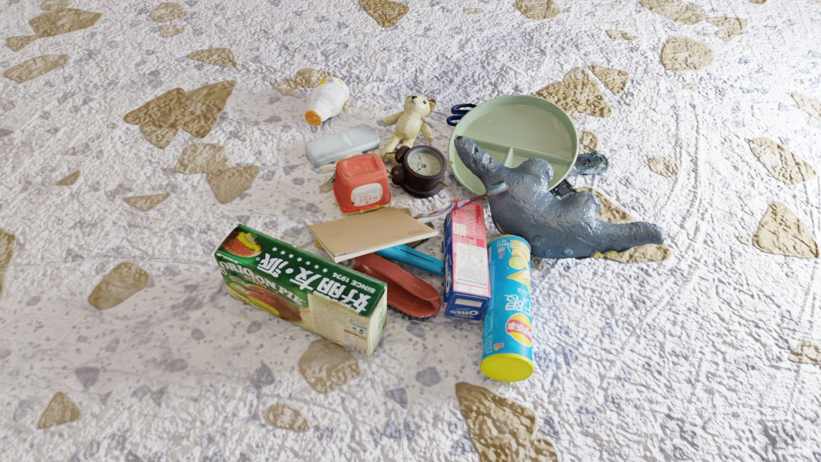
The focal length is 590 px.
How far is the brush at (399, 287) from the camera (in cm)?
86.5
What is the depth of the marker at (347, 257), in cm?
93.5
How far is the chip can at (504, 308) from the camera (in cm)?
85.2
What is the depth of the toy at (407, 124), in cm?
109.1
